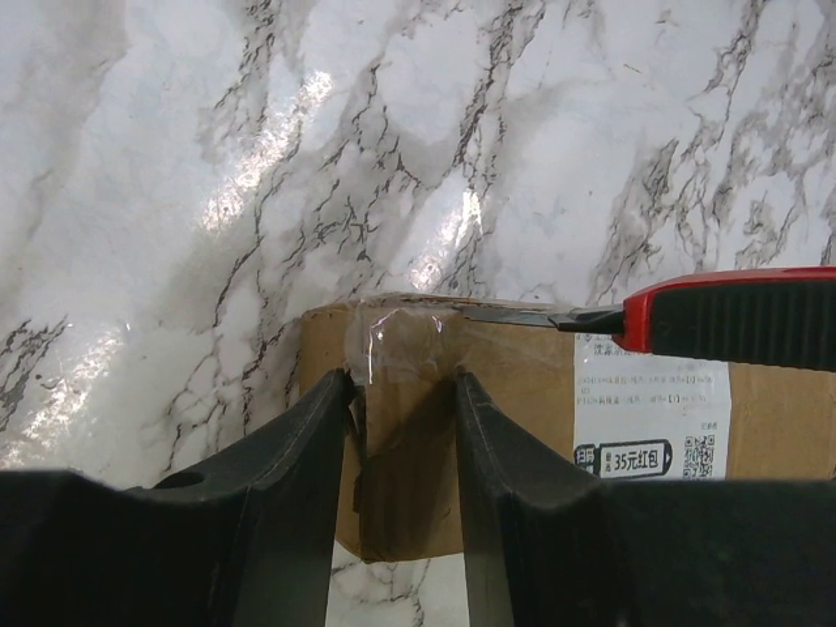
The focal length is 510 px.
Would the NumPy slice img[:, :img.shape[1] // 2] include the white label near (651, 414)?
No

For the white label near (651, 414) and the red-and-black utility knife near (750, 316) to be equally far from the camera by moving only the white label near (651, 414), should the white label near (651, 414) go away from the camera or toward the camera?
Toward the camera

Does the white label near (651, 414) fail to be nearer the lens than the red-and-black utility knife near (750, 316)?
Yes

In a selfie-style mirrored version of this photo, is the white label near (651, 414) on the left side?
Yes

